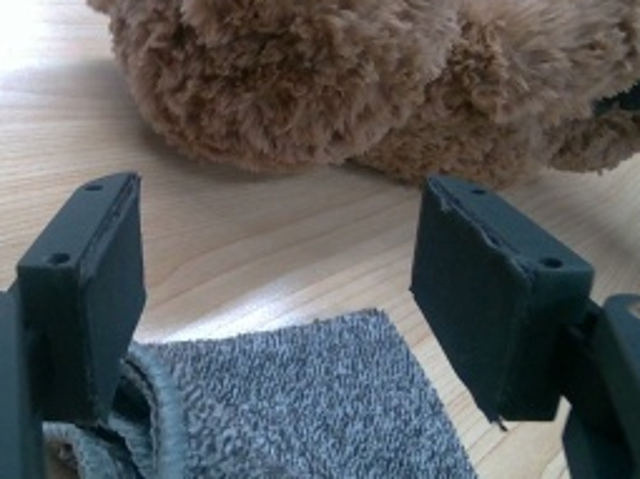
- How far from the camera would you say the spot at pixel (264, 247) is?
- 23.3 centimeters
- Please compare the spot at pixel (543, 139) and the spot at pixel (633, 437) and say which is nearer to the camera.
- the spot at pixel (633, 437)
- From the camera, how far is the spot at pixel (3, 8)?
- 24.8 centimeters
- So how far away from us is the spot at pixel (638, 254) in this picture?
- 39.3 centimeters
- I need to know: is the spot at pixel (370, 279) over 49 centimeters from the camera? (yes/no)
- no
- From the camera's point of view, is the spot at pixel (485, 109) more than 70 centimeters away? (yes/no)
- no
